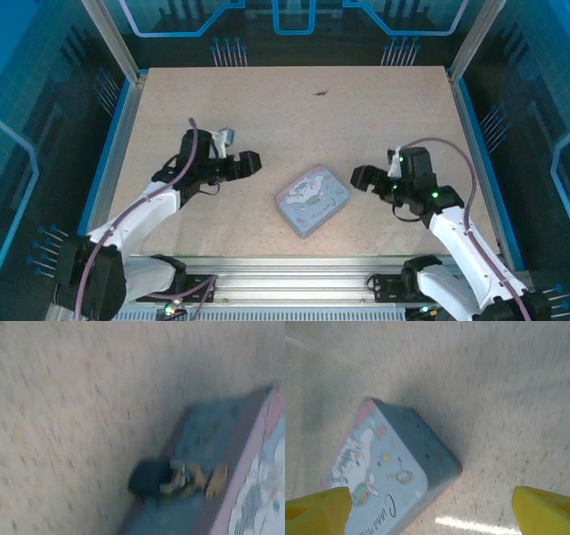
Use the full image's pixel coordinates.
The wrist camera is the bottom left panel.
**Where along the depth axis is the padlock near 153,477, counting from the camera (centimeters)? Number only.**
25.3

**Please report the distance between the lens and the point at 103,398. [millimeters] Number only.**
259

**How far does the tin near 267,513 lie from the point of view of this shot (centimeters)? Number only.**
23.8

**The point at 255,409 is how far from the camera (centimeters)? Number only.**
25.0

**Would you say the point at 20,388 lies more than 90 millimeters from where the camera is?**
Yes

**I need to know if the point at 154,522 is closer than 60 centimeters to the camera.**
Yes

